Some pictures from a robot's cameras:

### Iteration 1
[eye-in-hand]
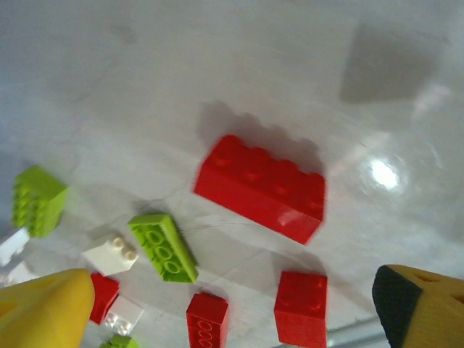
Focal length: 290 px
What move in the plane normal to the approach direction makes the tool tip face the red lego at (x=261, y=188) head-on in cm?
1.4cm right, 0.8cm up

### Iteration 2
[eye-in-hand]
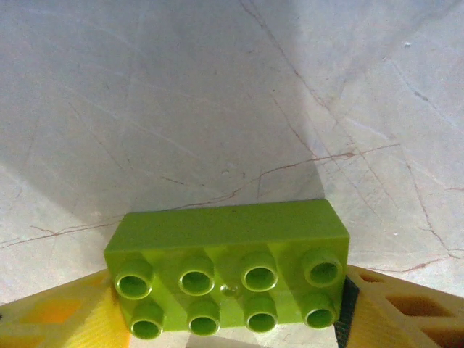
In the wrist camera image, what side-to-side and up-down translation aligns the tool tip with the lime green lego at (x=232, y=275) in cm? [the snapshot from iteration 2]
0.0cm left, 1.5cm up

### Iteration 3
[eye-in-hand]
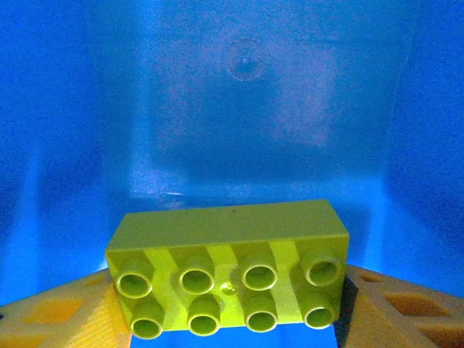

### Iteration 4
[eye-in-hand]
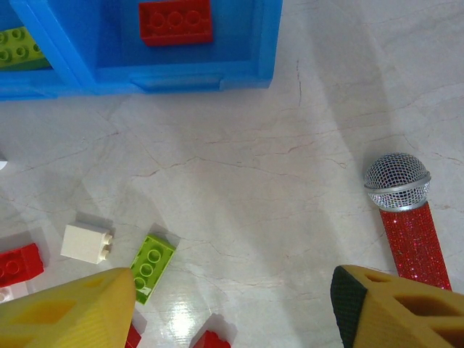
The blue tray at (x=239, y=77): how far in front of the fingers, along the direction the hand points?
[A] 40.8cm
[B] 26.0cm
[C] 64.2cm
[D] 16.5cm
[D]
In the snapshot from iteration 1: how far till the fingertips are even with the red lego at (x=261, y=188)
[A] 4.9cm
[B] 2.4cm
[A]
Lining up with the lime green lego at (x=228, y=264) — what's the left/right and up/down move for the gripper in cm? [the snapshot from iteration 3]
0.1cm left, 1.9cm up
